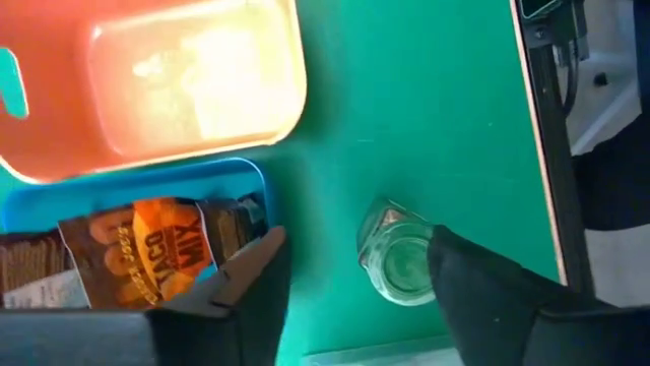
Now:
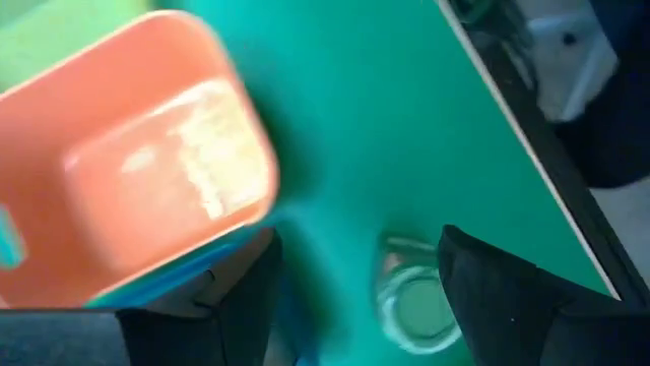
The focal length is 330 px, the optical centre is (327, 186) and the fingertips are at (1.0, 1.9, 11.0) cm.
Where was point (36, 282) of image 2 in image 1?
[38, 139]
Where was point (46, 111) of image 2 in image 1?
out of view
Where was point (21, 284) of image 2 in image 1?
[24, 136]
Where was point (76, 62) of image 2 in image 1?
out of view
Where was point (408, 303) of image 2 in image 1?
[395, 256]
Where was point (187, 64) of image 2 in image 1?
out of view
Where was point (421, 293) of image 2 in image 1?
[410, 250]
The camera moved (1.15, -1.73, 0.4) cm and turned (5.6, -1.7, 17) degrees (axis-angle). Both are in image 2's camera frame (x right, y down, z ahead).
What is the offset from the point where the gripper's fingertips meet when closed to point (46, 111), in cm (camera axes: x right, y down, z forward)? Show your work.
Same point in image 1: out of view, so can't triangulate
Depth by eye ≈ 23.3 cm
Right of the camera ≈ -20.2 cm
Down from the camera ≈ -5.4 cm
From the fingertips = (right, down, depth) - fingertips = (-20.2, -5.4, 23.3) - (1.0, 1.9, 11.0) = (-21.2, -7.3, 12.3) cm
Between the fingers? no
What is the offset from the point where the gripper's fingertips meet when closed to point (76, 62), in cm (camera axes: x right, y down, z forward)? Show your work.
Same point in image 1: out of view, so can't triangulate
Depth by eye ≈ 21.0 cm
Right of the camera ≈ -16.2 cm
Down from the camera ≈ -8.0 cm
From the fingertips = (right, down, depth) - fingertips = (-16.2, -8.0, 21.0) - (1.0, 1.9, 11.0) = (-17.2, -9.9, 10.0) cm
Between the fingers? no
